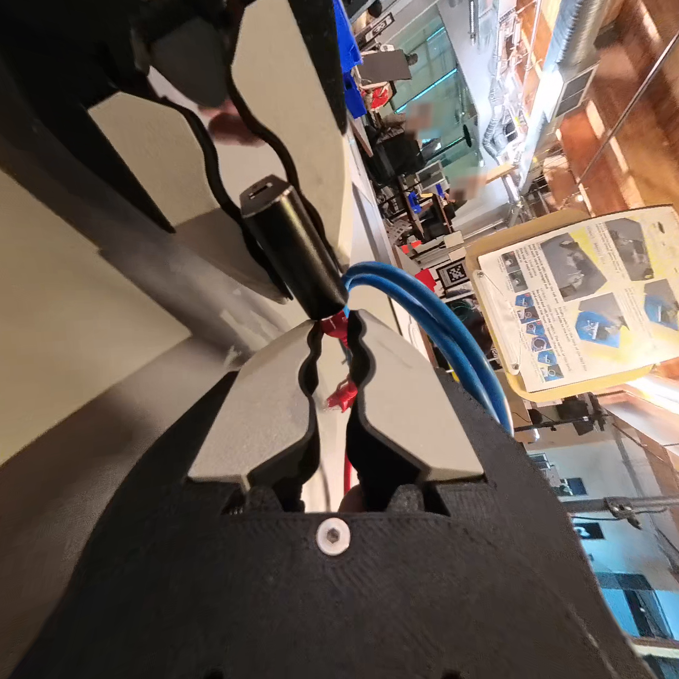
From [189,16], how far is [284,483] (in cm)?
14.5

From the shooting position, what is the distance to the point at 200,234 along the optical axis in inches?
4.48

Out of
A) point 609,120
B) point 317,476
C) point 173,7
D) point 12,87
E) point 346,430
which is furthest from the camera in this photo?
point 609,120

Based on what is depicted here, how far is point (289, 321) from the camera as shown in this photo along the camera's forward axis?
230mm

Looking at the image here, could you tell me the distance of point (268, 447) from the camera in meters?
0.069

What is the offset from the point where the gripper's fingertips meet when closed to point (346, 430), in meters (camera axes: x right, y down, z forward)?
(0.007, 0.089, 0.107)

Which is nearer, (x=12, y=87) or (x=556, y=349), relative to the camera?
(x=12, y=87)

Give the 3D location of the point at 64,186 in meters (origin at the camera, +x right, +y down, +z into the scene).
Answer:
(-0.115, -0.064, 0.119)

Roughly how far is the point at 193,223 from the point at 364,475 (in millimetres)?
110

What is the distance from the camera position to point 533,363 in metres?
0.537

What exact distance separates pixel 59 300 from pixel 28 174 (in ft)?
0.170

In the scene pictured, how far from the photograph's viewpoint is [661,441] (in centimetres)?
341.3

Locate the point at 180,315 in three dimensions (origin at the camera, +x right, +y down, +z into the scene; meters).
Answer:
(-0.082, -0.012, 0.147)

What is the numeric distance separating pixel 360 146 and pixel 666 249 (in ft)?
11.191

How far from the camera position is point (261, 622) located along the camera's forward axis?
0.041 meters

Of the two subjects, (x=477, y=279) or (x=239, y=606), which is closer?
(x=239, y=606)

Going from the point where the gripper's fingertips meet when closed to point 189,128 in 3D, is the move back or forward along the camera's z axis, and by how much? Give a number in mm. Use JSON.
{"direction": "back", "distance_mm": 49}

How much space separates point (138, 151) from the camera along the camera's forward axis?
0.317ft

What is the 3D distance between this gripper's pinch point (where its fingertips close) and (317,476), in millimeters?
118

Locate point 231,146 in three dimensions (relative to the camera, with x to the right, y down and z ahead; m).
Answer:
(-0.090, -0.161, 0.238)

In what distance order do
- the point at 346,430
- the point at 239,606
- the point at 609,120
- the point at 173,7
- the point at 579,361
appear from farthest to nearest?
the point at 609,120, the point at 579,361, the point at 346,430, the point at 173,7, the point at 239,606

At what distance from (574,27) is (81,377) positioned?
15.020ft

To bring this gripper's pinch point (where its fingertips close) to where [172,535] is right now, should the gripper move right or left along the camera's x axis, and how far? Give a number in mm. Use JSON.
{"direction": "left", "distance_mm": 30}

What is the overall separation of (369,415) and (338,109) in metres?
0.104

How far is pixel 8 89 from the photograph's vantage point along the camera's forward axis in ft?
0.370

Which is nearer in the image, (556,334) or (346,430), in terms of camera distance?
(346,430)

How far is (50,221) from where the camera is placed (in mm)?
111
